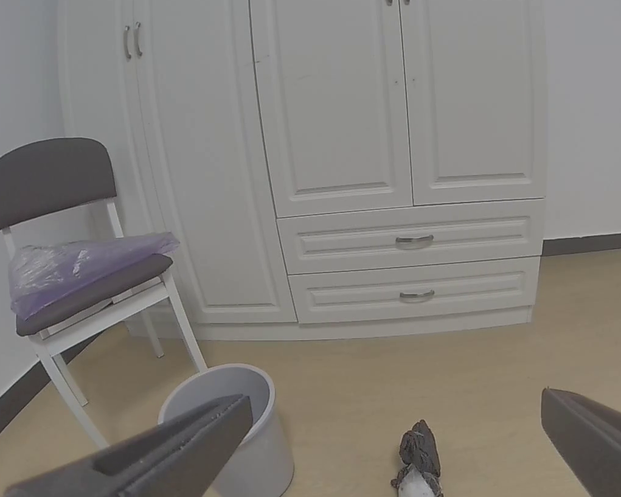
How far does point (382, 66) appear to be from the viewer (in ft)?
2.373

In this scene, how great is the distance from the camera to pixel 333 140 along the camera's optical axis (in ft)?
2.699

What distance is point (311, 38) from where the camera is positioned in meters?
0.738

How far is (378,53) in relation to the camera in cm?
71.3

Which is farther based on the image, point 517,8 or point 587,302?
point 587,302

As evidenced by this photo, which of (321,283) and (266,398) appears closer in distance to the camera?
(266,398)

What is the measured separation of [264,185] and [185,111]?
1.081 feet

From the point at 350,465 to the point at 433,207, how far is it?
68.4cm

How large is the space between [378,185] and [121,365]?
1140mm

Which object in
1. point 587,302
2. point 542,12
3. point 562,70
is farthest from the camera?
point 562,70

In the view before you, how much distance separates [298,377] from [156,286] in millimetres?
478

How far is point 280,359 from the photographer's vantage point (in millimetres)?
1030

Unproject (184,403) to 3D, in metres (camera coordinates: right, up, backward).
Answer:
(-0.270, -0.312, -0.616)

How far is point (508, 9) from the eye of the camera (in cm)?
57.9

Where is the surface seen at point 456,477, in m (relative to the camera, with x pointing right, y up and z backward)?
(0.273, -0.480, -0.516)

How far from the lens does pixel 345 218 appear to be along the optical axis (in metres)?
0.893

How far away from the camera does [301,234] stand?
942 millimetres

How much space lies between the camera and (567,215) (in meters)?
1.211

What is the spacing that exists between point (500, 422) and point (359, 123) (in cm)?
83.7

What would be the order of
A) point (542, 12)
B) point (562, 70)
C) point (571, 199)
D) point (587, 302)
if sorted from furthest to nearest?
point (571, 199) > point (562, 70) > point (587, 302) > point (542, 12)

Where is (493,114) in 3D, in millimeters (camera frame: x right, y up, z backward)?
(467, 360, -692)

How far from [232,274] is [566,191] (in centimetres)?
151.6
